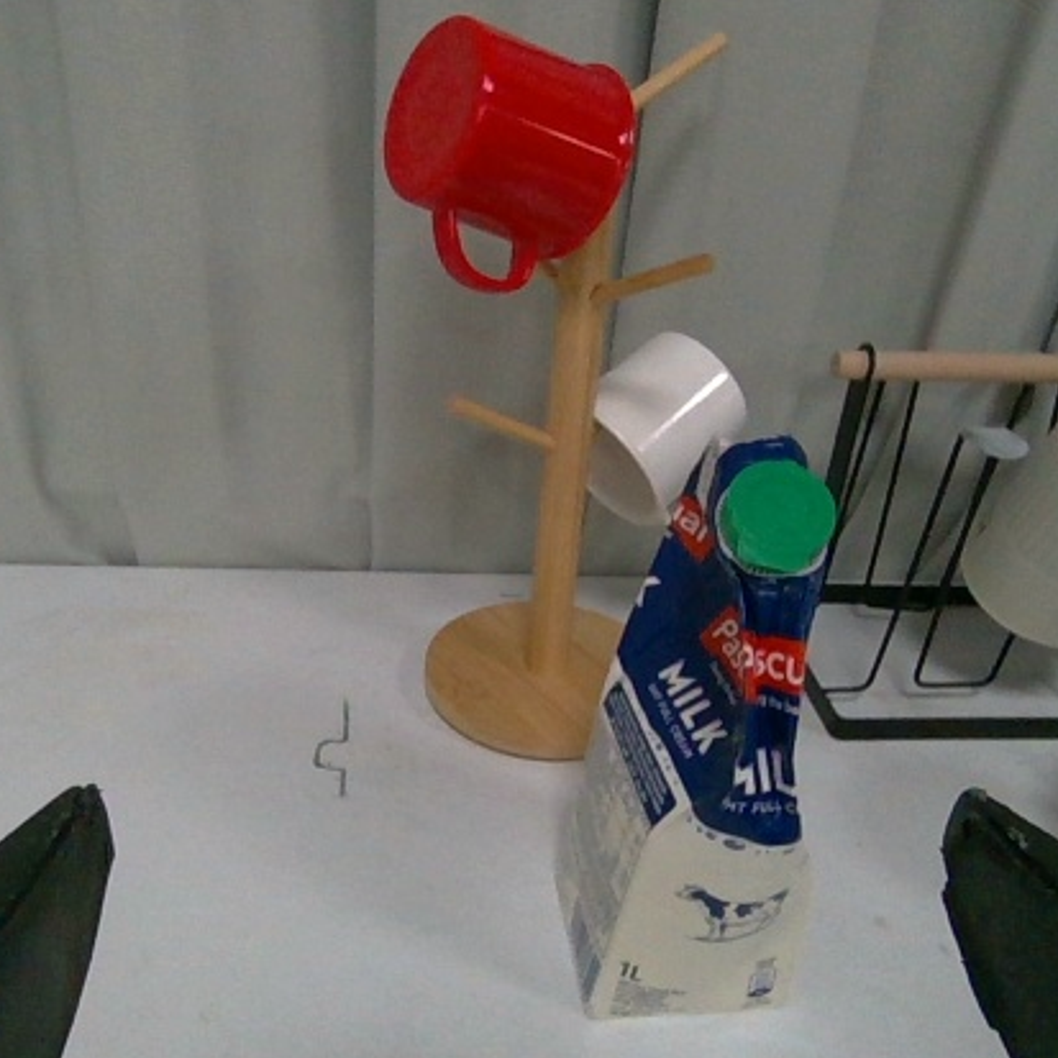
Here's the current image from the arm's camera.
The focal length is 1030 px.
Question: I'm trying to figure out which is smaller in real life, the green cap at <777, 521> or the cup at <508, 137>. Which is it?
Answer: The green cap.

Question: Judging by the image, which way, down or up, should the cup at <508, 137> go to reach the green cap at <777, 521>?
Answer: Down.

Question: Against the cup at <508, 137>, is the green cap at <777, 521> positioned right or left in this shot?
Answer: Right.

